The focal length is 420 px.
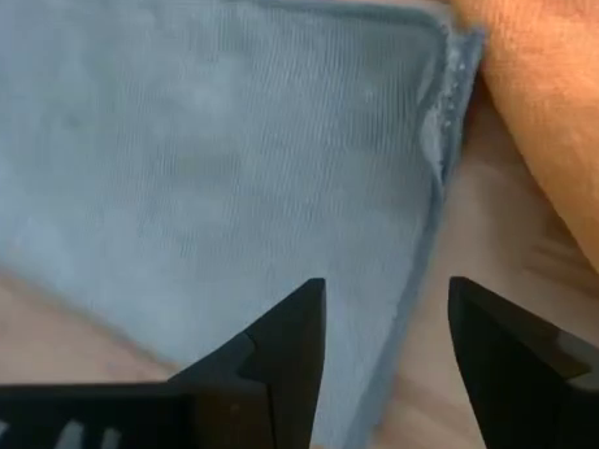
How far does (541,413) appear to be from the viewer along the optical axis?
2.37 inches

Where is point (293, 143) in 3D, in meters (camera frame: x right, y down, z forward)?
(-0.002, -0.031, 0.162)

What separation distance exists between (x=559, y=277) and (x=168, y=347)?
162 millimetres

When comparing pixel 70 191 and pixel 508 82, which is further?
pixel 70 191

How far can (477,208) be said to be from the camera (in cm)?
13.3

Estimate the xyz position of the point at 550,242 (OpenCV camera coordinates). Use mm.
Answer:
(79, 6, 124)

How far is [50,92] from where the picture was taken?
0.219 meters

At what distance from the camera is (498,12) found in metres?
0.108

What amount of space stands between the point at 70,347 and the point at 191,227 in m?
0.099

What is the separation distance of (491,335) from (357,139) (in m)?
0.092

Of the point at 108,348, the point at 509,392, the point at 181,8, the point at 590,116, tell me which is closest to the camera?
the point at 509,392

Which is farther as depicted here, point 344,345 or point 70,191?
point 70,191

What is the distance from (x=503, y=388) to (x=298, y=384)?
0.037m

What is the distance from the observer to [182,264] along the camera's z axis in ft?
0.623

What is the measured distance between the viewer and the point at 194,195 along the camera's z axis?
0.185 m

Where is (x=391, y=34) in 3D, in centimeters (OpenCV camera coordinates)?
(3.2, -6.6, 14.2)

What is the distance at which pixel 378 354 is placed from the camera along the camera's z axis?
152 millimetres

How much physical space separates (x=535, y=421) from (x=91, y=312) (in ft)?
0.679

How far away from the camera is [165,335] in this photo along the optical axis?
0.197 m

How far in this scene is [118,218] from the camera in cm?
20.5

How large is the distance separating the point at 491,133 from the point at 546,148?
2.6 cm

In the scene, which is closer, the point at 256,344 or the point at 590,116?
the point at 256,344

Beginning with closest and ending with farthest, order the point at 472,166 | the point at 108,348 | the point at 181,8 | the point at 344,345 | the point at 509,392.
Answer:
the point at 509,392
the point at 472,166
the point at 344,345
the point at 181,8
the point at 108,348
